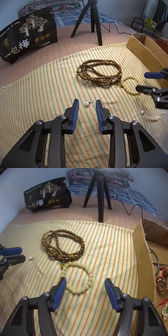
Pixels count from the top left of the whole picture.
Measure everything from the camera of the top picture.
In camera coordinates, the surface at column 20, row 97 has a depth of 14.9 centimetres.
The estimated depth of the small pearl earring at pixel column 86, row 103 from the camera is 15.2 centimetres.
By my estimate, the striped cloth at pixel column 34, row 90 is 16.1 centimetres from the camera.
Seen from the camera, of the black printed bag at pixel column 27, row 35 and the surface at column 97, row 29 the further one is the surface at column 97, row 29.
The range from the camera to the surface at column 80, row 119 is 13.9 centimetres.
By my estimate, the surface at column 97, row 50 is 23.6 centimetres from the camera.
By my estimate, the surface at column 73, row 40 is 27.4 centimetres from the camera.
